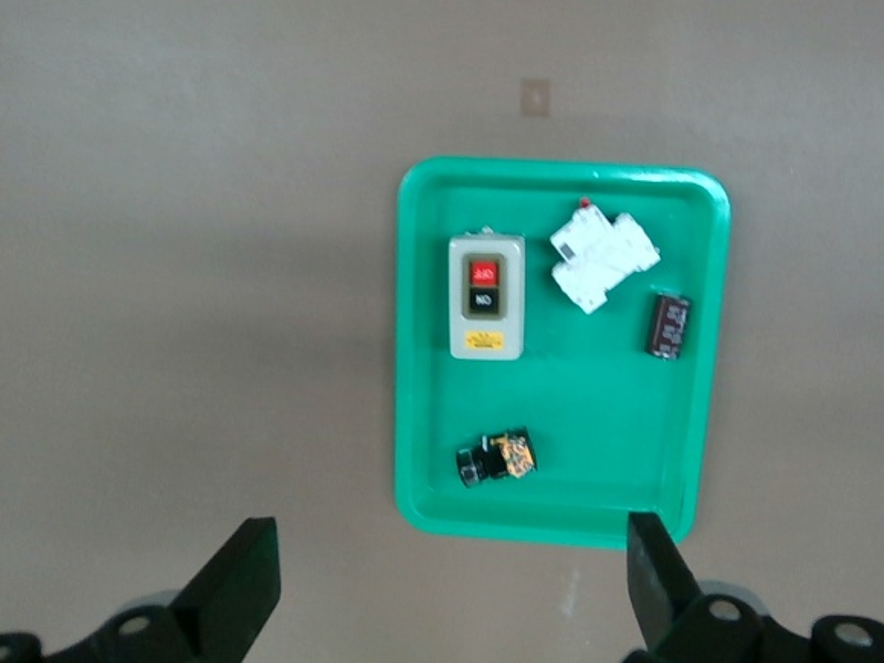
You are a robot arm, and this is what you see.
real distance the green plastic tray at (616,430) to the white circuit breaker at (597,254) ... 6.4 inches.
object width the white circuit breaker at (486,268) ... 2.2 inches.
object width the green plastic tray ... 10.2 inches.
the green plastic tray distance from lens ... 20.4 inches.
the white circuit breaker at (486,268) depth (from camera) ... 17.7 inches.
